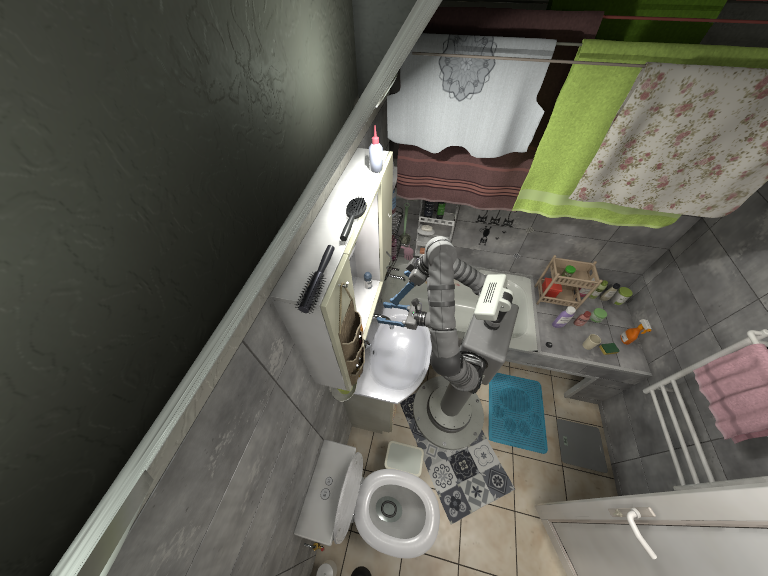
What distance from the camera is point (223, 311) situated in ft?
1.87

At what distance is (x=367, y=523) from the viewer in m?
1.54

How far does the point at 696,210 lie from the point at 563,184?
1.537 feet

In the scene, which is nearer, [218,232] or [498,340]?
[218,232]

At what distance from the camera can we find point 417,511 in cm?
169.1

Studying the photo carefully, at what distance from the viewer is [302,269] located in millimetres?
780

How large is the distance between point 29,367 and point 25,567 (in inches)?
9.22

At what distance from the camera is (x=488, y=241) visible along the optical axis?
216.5 cm

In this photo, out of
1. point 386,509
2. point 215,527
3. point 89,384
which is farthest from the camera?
point 386,509

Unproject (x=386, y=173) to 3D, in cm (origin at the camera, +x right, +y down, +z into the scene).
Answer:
(1.0, -44.2, 112.2)

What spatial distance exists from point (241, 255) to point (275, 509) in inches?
36.75

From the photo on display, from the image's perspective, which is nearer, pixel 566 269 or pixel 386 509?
pixel 386 509

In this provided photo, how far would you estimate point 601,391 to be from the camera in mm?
2135

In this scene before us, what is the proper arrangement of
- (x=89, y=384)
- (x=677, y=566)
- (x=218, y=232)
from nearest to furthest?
(x=89, y=384) < (x=218, y=232) < (x=677, y=566)

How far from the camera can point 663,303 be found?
1.85m

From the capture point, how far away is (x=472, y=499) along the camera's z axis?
1.93 m

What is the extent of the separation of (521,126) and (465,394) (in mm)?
1411

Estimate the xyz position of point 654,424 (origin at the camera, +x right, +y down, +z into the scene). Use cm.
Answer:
(163.4, 82.5, 175.5)

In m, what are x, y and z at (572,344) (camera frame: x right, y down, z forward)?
(1.282, 0.384, 1.975)

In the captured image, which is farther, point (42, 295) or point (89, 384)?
point (89, 384)

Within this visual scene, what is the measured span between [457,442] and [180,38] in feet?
7.84

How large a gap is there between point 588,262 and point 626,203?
982 millimetres

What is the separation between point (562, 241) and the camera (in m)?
2.02
